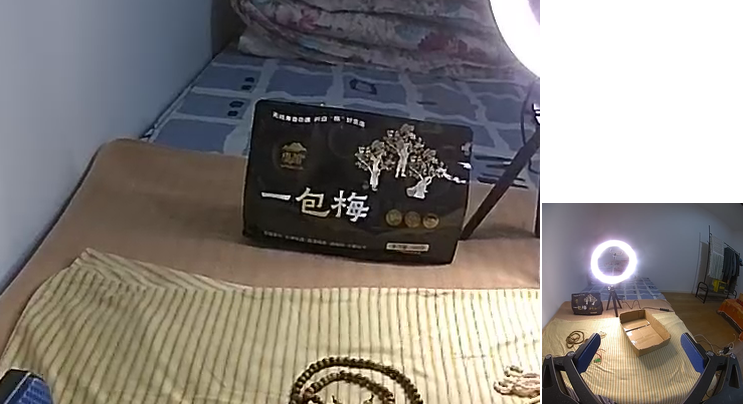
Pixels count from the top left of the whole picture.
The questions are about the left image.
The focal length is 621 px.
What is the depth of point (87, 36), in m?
0.70
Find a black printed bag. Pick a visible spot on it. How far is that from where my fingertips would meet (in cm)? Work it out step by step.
Where the fingertips would meet: at (300, 366), depth ≈ 13.1 cm
Black printed bag: at (359, 185), depth ≈ 64.4 cm
Forward = object depth − fingertip depth = 64.4 − 13.1 = 51.3 cm
Right of the fingertips ≈ 6.0 cm
Down from the fingertips ≈ -5.6 cm
Distance = √(forward² + right² + down²) = √(51.3² + 6.0² + (-5.6)²) = 52.0 cm
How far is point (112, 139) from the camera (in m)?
0.81
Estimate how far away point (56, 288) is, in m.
0.55
